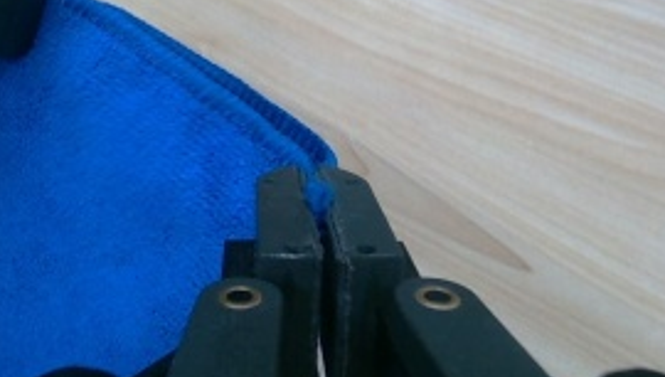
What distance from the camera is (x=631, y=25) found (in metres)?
0.287

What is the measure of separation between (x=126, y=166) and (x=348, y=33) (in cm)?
17.9

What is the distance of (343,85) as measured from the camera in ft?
0.853

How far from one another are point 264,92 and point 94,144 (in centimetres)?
12.7

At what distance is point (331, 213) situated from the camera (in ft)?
0.290

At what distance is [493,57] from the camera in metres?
0.272

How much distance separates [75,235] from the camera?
13.9cm

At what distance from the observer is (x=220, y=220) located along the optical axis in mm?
104

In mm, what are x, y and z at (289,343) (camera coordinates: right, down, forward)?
(-6, 22, 76)

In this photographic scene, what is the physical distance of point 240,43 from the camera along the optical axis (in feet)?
0.904

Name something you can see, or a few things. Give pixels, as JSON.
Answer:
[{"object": "cloth", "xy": [48, 252]}]

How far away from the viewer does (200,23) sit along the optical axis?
0.283m

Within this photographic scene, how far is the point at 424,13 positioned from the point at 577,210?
0.130 meters

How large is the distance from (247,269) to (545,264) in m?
0.160

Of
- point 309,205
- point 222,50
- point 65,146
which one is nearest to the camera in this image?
point 309,205

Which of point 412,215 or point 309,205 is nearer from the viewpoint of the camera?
point 309,205

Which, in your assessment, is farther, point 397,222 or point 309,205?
point 397,222

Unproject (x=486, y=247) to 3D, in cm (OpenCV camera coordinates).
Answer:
(5.8, 2.3, 21.5)
